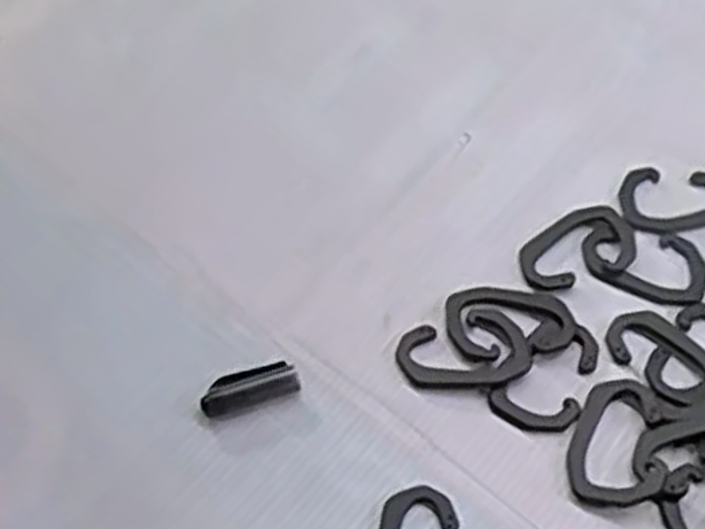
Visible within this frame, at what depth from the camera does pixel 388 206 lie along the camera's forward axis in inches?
17.04

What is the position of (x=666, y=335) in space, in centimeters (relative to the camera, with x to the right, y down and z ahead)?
(13.1, 3.0, 39.3)

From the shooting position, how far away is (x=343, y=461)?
14.29 inches

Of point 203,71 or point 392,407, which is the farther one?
point 203,71

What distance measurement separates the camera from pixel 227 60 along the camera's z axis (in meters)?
0.49

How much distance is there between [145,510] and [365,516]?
0.08 meters

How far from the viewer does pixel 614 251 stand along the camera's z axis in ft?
1.36

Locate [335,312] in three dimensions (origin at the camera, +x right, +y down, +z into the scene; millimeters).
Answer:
(-7, 21, 401)

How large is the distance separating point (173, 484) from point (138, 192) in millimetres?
147

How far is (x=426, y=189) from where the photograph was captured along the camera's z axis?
17.34 inches

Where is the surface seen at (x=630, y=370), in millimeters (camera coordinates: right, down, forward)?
(114, 43, 386)

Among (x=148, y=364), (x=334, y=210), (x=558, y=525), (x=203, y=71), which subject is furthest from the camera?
(x=203, y=71)

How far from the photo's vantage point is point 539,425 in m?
0.37

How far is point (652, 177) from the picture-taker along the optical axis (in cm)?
44.1

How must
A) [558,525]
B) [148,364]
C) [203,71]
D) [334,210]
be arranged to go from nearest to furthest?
[558,525]
[148,364]
[334,210]
[203,71]

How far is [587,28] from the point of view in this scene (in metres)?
0.50

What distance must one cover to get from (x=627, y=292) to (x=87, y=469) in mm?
237

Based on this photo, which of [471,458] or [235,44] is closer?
[471,458]

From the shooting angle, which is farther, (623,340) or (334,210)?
(334,210)

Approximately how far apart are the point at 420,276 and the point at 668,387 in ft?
0.36

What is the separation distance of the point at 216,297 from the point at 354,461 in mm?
97

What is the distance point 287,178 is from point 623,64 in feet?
0.61

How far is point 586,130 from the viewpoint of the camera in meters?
0.46
